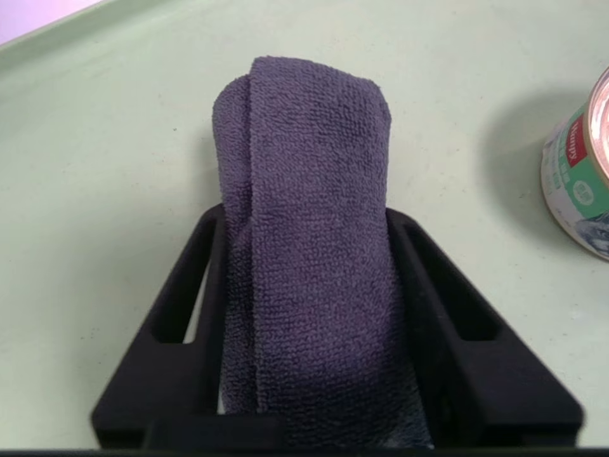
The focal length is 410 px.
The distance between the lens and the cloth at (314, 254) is 11.8 centimeters.
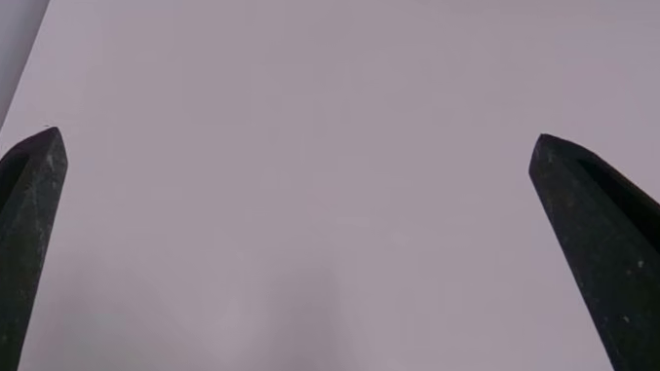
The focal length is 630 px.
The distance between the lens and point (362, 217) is 28.9 centimeters.
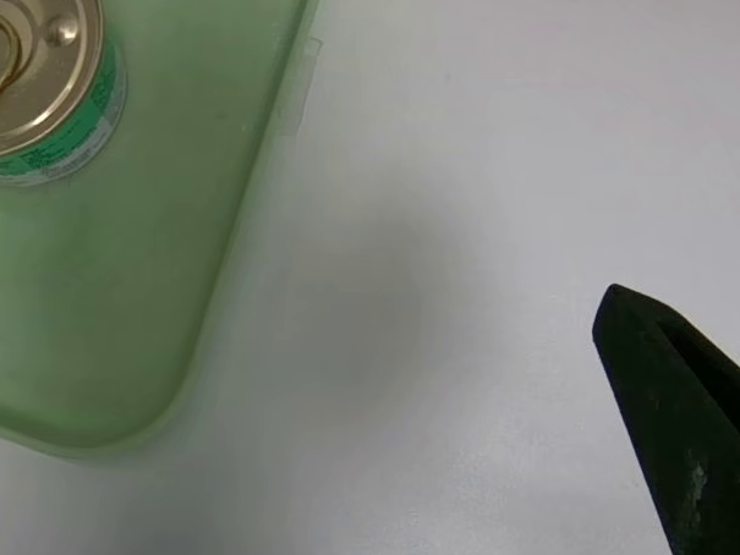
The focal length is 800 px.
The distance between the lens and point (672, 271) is 24.1 centimeters.
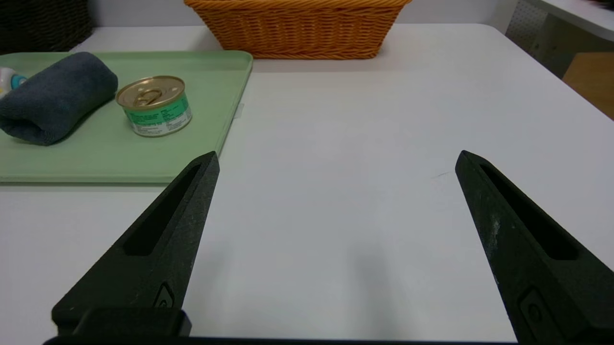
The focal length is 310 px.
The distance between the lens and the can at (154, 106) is 28.8 centimeters.
